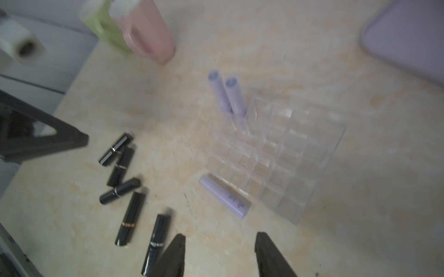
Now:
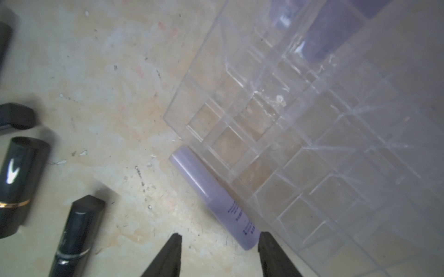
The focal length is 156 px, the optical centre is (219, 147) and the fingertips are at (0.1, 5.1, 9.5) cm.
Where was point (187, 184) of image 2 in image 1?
[209, 195]
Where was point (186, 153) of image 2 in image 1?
[206, 177]
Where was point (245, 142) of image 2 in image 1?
[232, 166]
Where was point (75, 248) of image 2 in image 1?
[159, 239]
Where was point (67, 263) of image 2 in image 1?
[157, 249]
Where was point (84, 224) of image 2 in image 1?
[163, 224]
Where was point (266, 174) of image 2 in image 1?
[244, 178]
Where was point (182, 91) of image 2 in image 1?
[201, 153]
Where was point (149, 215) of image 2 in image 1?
[192, 218]
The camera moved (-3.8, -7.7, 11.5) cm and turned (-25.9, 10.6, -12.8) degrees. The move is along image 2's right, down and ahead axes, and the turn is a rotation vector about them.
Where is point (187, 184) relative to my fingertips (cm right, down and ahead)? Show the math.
Same point in image 1: (209, 195)
Lens distortion: small
Without the rotation = (209, 195) rotated by (25.9, -10.6, 12.8) degrees = (177, 117)
Parallax in y = 117 - 184 = -67 px
Pixels from centre = 117 - 147 = -30 px
Depth = (focal length * move down - pixels from centre * move ahead) / parallax = (156 * (-7.7) - (-30) * 11.5) / (-67) = (-1201.2 - (-345)) / (-67) = -856.2 / (-67) = 12.8 cm
Right of the camera ≈ -2.6 cm
Down from the camera ≈ 2.8 cm
From the fingertips = (right, down, depth) - fingertips = (-2.6, 2.8, 12.8) - (0.1, 5.1, 9.5) = (-2.7, -2.3, 3.3) cm
Would the fingertips close on that exact spot? no
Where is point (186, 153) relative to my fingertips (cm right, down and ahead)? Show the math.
Same point in image 1: (206, 177)
Lens distortion: small, but non-square pixels can throw off triangulation
Depth ≈ 11.1 cm
Right of the camera = (x - centre x) * depth / focal length = (186 - 219) * 11.1 / 156 = -2.3 cm
Down from the camera = (y - centre y) * depth / focal length = (153 - 147) * 11.1 / 156 = 0.4 cm
From the fingertips = (right, down, depth) - fingertips = (-2.3, 0.4, 11.1) - (0.1, 5.1, 9.5) = (-2.4, -4.7, 1.6) cm
Would the fingertips close on that exact spot? no
